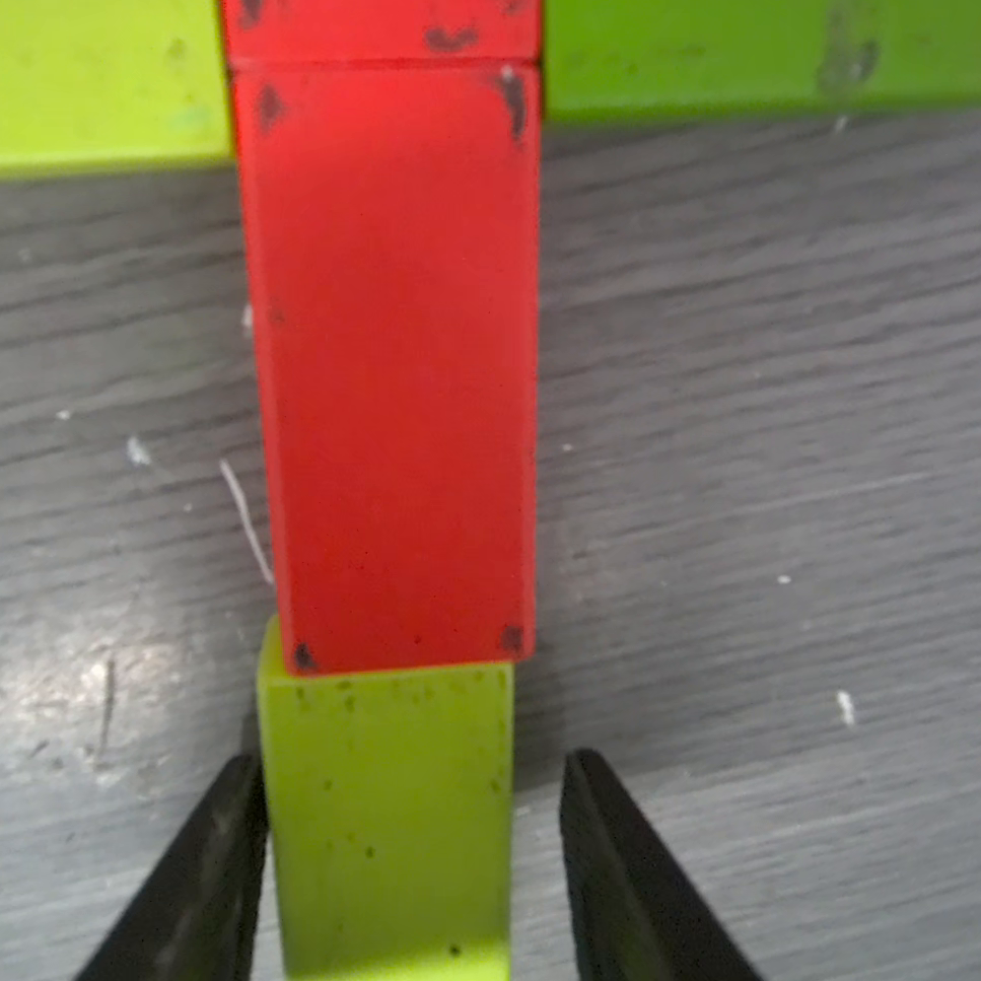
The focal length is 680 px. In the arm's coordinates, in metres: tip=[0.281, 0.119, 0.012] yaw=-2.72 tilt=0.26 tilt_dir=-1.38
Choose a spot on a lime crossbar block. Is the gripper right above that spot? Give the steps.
Lime crossbar block: pixel (384, 752)
Where the gripper would land: (431, 784)
Error right in the picture: about -0.007 m
Error up in the picture: about 0.016 m
Picture right, in the arm's axes = (cos(yaw), sin(yaw)) = (cos(-2.72), sin(-2.72)) = (-0.912, -0.409)
Picture up, in the arm's axes = (-sin(yaw), cos(yaw)) = (0.409, -0.912)
Move = error right * picture right + error up * picture up = -0.007 * (-0.912, -0.409) + 0.016 * (0.409, -0.912) = (0.013, -0.012) m
New position = tip + move = (0.281, 0.119) + (0.013, -0.012) = (0.294, 0.107) m
Length of the move = sqrt(0.013^2 + (-0.012)^2) = 0.018 m
Lined up (within 0.02 m)? 0.018 < 0.02, so yes
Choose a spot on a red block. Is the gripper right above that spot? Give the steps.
Red block: pixel (384, 159)
Where the gripper would land: (431, 784)
Error right in the picture: about -0.006 m
Error up in the picture: about 0.076 m
Picture right, in the arm's axes = (cos(yaw), sin(yaw)) = (cos(-2.72), sin(-2.72)) = (-0.912, -0.409)
Picture up, in the arm's axes = (-sin(yaw), cos(yaw)) = (0.409, -0.912)
Move = error right * picture right + error up * picture up = -0.006 * (-0.912, -0.409) + 0.076 * (0.409, -0.912) = (0.037, -0.067) m
New position = tip + move = (0.281, 0.119) + (0.037, -0.067) = (0.318, 0.052) m
Length of the move = sqrt(0.037^2 + (-0.067)^2) = 0.077 m
Lined up (within 0.02 m)? 0.077 >= 0.02, so no
